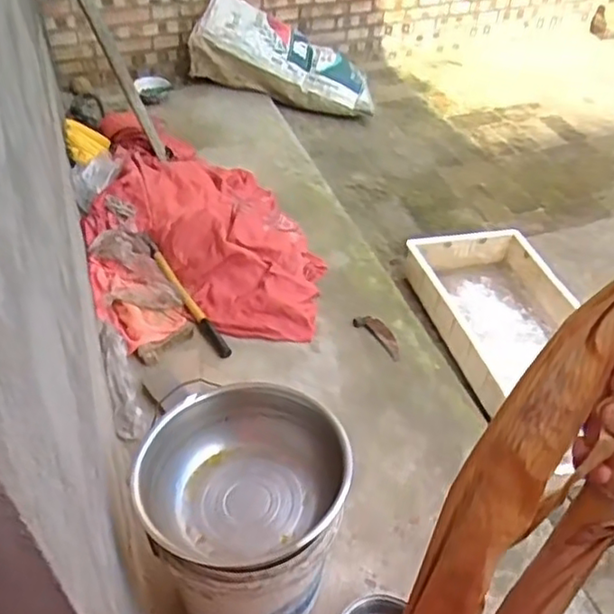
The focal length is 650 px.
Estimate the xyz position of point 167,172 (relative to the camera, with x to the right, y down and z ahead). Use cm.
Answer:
(-44.6, -43.2, 206.6)

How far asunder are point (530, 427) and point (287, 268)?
4.795 feet

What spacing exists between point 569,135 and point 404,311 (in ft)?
4.236

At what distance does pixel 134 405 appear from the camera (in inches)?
58.80

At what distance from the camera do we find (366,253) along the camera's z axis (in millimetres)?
1920

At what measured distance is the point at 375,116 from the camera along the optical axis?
2.511 meters

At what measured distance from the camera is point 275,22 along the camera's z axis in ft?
8.506

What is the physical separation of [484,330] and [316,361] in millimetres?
483

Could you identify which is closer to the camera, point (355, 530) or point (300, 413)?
point (300, 413)

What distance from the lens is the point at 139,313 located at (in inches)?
66.88

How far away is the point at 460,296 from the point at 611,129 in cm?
126.1

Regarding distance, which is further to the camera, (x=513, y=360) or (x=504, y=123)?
(x=504, y=123)

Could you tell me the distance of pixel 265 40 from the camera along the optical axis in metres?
2.473

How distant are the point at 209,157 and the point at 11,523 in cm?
212.5

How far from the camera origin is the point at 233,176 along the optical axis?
209.3 cm

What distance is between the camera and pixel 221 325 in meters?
1.686

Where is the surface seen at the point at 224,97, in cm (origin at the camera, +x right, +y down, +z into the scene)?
(-31.7, -80.3, 247.9)

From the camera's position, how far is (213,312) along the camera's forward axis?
5.546 ft

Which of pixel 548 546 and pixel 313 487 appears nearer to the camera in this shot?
pixel 548 546

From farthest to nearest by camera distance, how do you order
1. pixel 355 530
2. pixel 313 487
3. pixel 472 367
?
pixel 472 367 > pixel 355 530 > pixel 313 487

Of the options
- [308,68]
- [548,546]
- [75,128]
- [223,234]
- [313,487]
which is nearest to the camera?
[548,546]

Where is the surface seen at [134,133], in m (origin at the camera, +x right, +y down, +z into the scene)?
(-0.598, -0.605, 2.245)

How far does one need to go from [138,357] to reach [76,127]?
91.8 cm
